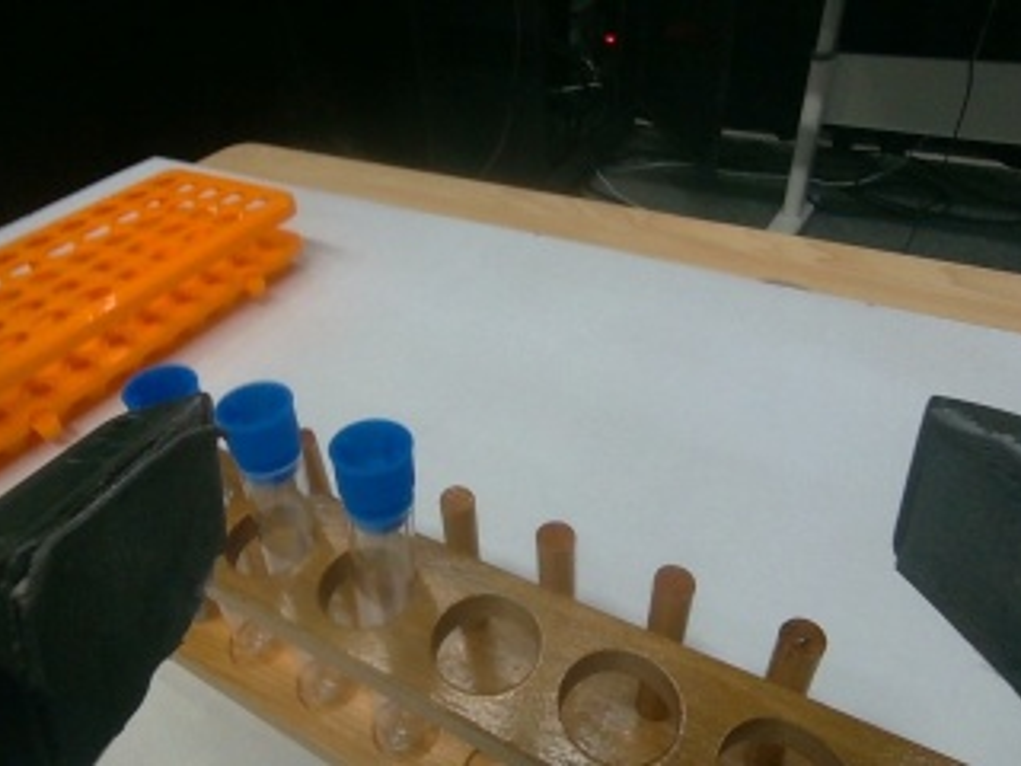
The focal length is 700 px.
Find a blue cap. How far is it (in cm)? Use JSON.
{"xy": [371, 445], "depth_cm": 13.8}
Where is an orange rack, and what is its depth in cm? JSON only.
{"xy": [30, 327], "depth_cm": 33.0}
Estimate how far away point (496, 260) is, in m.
0.436
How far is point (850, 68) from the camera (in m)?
1.452
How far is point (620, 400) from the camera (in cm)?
32.5
